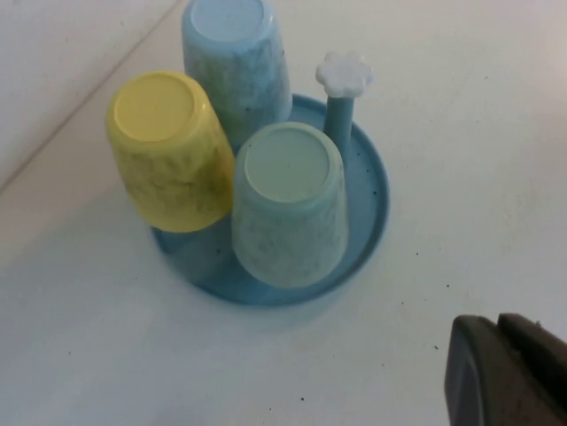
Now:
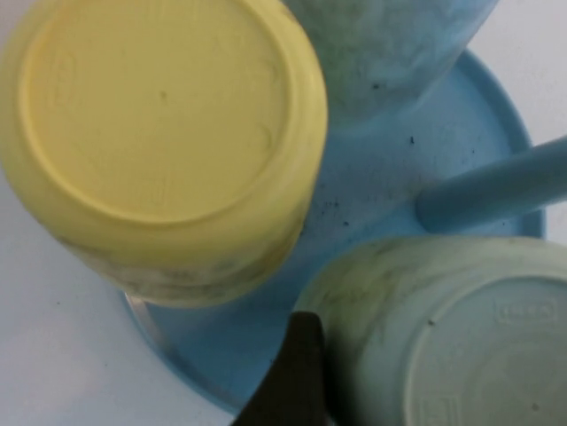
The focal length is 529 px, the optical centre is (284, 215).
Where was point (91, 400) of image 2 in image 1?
[164, 327]
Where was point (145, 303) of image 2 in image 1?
[183, 271]
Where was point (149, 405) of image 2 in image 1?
[195, 323]
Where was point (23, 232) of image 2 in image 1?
[113, 252]
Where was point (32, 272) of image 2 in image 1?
[121, 271]
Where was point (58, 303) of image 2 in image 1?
[137, 282]
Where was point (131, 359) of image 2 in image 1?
[181, 302]
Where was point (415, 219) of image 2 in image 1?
hidden
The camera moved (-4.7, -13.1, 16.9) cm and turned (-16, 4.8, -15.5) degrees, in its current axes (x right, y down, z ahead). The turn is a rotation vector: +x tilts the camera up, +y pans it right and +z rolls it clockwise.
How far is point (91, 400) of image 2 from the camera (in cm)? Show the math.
Match in image 1: (164, 327)
Lens distortion: small
With the camera's turn undone = (164, 327) rotated by (16, -4.8, 15.5) degrees = (112, 138)
Parallax in y = 138 - 400 = -262 px
Pixels from centre = 138 - 215 = -77 px
Depth = (focal length * move down - pixels from centre * move ahead) / parallax = (529 * (-13.1) - (-77) * 16.9) / (-262) = (-6929.9 - (-1301.3)) / (-262) = -5628.6 / (-262) = 21.5 cm
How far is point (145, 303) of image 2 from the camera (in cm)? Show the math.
Match in image 1: (183, 271)
Lens distortion: small
With the camera's turn undone = (183, 271) rotated by (16, -4.8, 15.5) degrees = (143, 87)
Parallax in y = 87 - 303 = -216 px
Pixels from centre = 87 - 215 = -128 px
Depth = (focal length * move down - pixels from centre * move ahead) / parallax = (529 * (-13.1) - (-128) * 16.9) / (-216) = (-6929.9 - (-2163.2)) / (-216) = -4766.7 / (-216) = 22.1 cm
